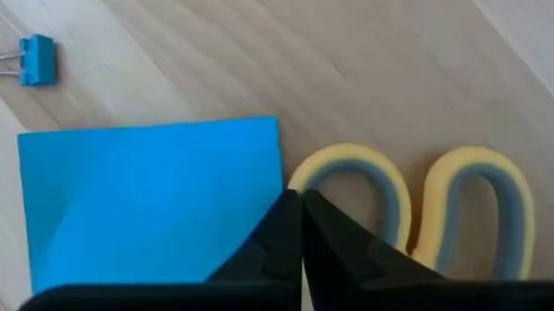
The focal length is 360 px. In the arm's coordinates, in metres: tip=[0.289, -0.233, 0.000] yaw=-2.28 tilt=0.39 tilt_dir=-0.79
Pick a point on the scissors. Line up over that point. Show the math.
Scissors: pixel (405, 203)
Going straight down, the gripper lands at: (296, 202)
Gap right in the picture ~ 0.029 m
Gap up in the picture ~ 0.001 m
Picture right, in the arm's axes = (cos(yaw), sin(yaw)) = (cos(-2.28), sin(-2.28)) = (-0.651, -0.759)
Picture up, in the arm's axes = (-sin(yaw), cos(yaw)) = (0.759, -0.651)
Move = gap right * picture right + gap up * picture up = 0.029 * (-0.651, -0.759) + 0.001 * (0.759, -0.651) = (-0.018, -0.023) m
New position = tip + move = (0.289, -0.233) + (-0.018, -0.023) = (0.271, -0.256) m
Distance to move = sqrt((-0.018)**2 + (-0.023)**2) = 0.029 m
Lined up already (within 0.02 m)? 0.029 >= 0.02, so no
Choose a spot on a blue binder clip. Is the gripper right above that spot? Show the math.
Blue binder clip: pixel (26, 58)
Going straight down, the gripper lands at: (296, 202)
Gap right in the picture ~ -0.080 m
Gap up in the picture ~ 0.043 m
Picture right, in the arm's axes = (cos(yaw), sin(yaw)) = (cos(-2.28), sin(-2.28)) = (-0.651, -0.759)
Picture up, in the arm's axes = (-sin(yaw), cos(yaw)) = (0.759, -0.651)
Move = gap right * picture right + gap up * picture up = -0.080 * (-0.651, -0.759) + 0.043 * (0.759, -0.651) = (0.085, 0.033) m
New position = tip + move = (0.289, -0.233) + (0.085, 0.033) = (0.374, -0.200) m
Distance to move = sqrt(0.085**2 + 0.033**2) = 0.091 m
Lined up (within 0.02 m)? 0.091 >= 0.02, so no
